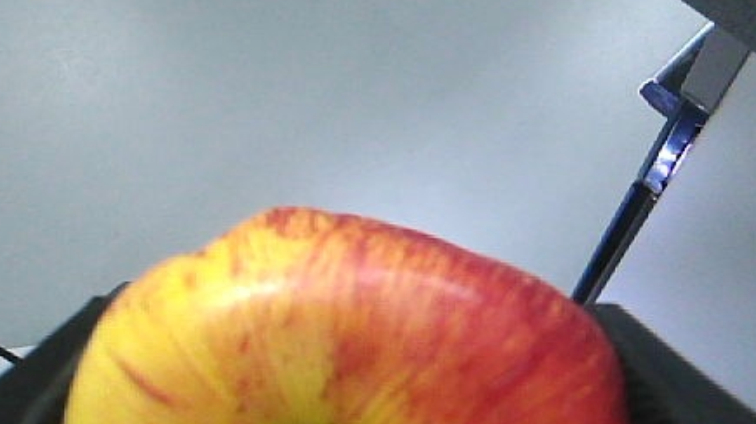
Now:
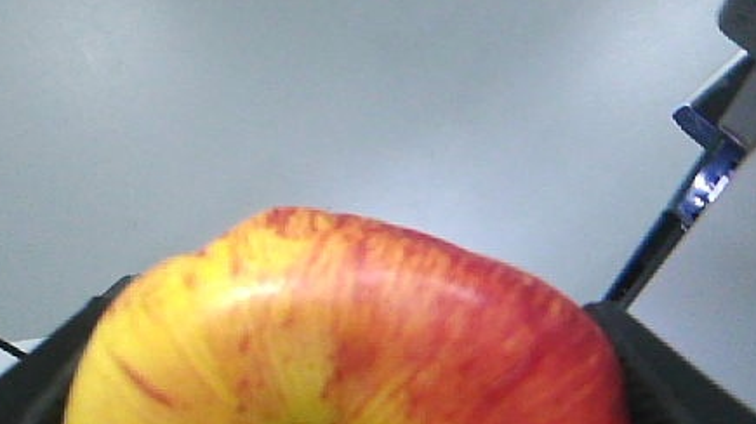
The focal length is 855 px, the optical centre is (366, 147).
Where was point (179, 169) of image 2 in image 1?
[162, 174]
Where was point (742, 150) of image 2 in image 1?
[705, 114]
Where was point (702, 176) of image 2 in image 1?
[668, 145]
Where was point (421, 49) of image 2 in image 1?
[398, 46]
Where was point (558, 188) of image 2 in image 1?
[538, 177]
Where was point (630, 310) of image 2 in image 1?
[608, 285]
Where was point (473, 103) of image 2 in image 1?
[451, 97]
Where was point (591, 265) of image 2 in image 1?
[573, 251]
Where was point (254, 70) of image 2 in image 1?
[233, 73]
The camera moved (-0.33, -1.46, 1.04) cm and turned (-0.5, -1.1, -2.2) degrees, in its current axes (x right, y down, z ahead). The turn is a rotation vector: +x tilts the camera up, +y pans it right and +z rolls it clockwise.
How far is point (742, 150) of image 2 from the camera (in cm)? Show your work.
In image 1: (705, 114)
Lens distortion: small
With the camera's turn undone = (705, 114) rotated by (0.5, 1.1, 2.2) degrees = (725, 120)
Parallax in y = 120 - 150 = -30 px
Pixels from centre = 120 - 147 = -27 px
Depth = (focal length · move down - pixels from centre · move ahead) / parallax = (855 · (-1.46) - (-27) · 1.04) / (-30) = (-1248.3 - (-28.08)) / (-30) = -1220.22 / (-30) = 40.7 cm
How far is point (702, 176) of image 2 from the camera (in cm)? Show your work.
In image 1: (668, 145)
Lens distortion: small
With the camera's turn undone = (668, 145) rotated by (0.5, 1.1, 2.2) degrees = (687, 149)
Parallax in y = 149 - 176 = -27 px
Pixels from centre = 149 - 147 = 2 px
Depth = (focal length · move down - pixels from centre · move ahead) / parallax = (855 · (-1.46) - 2 · 1.04) / (-27) = (-1248.3 - 2.08) / (-27) = -1250.38 / (-27) = 46.3 cm
